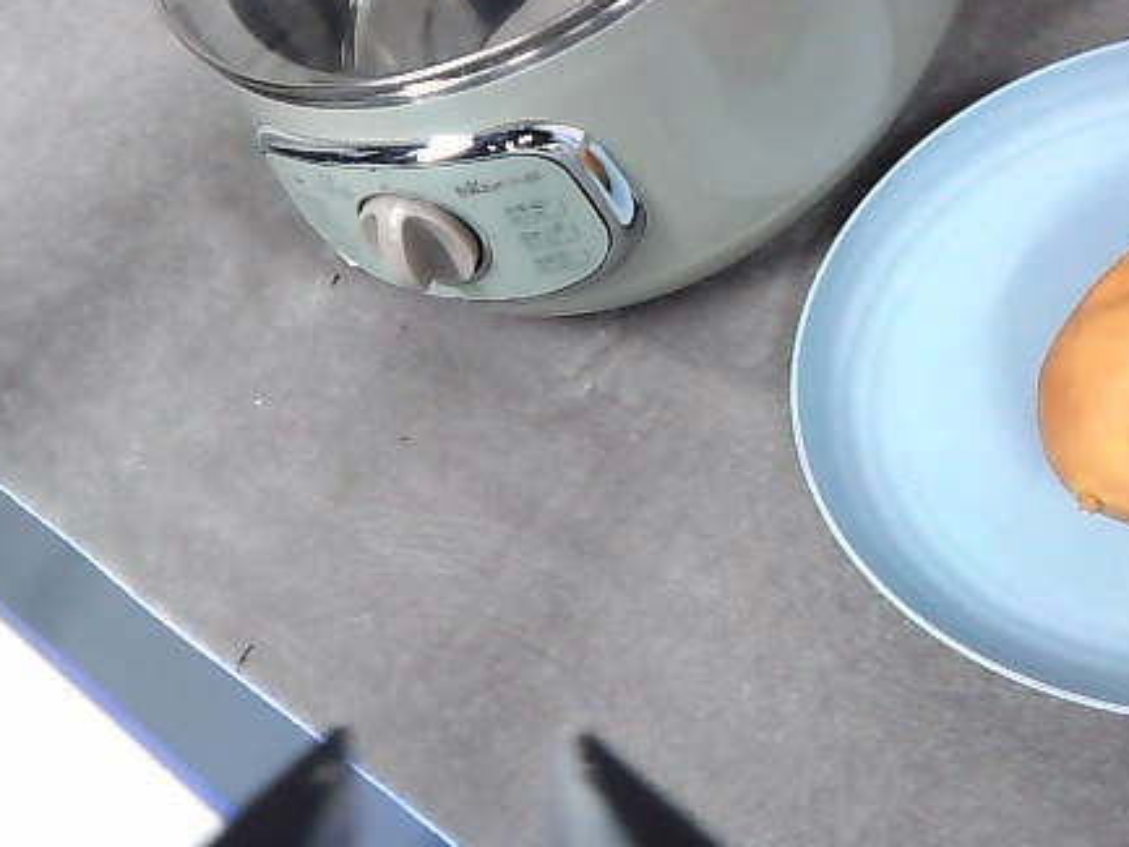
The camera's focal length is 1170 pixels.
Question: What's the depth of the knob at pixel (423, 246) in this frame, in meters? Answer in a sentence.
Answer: From where the picture was taken, the knob at pixel (423, 246) is about 0.352 m away.

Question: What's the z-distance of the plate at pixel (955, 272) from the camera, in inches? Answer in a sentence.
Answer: The camera is separated from the plate at pixel (955, 272) by 14.2 in.

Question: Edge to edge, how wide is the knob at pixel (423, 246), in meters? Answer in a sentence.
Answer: The span of the knob at pixel (423, 246) from edge to edge is 0.038 m.

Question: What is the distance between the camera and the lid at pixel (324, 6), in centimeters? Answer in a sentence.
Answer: The lid at pixel (324, 6) appears at a camera distance of 41.1 cm.

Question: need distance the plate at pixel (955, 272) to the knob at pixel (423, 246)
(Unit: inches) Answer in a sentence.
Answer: The knob at pixel (423, 246) lies at a distance from the plate at pixel (955, 272) of about 6.4 in.

